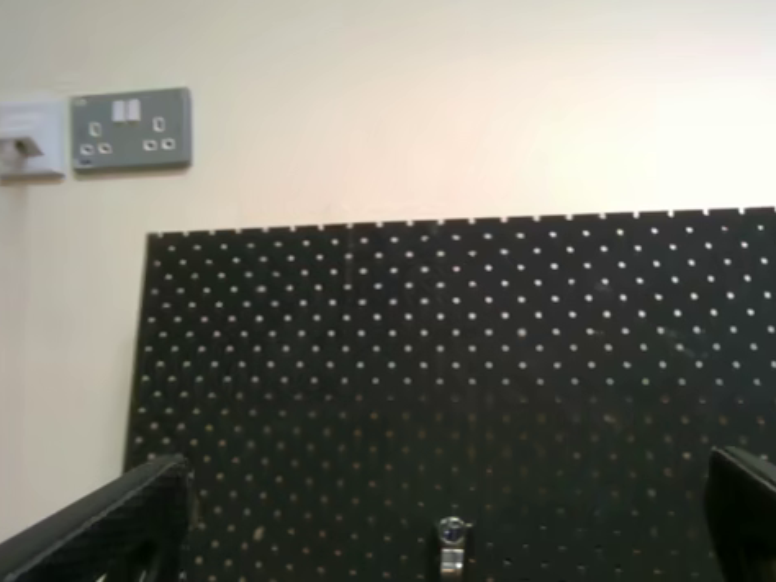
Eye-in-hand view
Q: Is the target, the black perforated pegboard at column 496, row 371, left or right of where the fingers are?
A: right
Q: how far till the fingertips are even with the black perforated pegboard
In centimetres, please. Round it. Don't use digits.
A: twenty-six centimetres
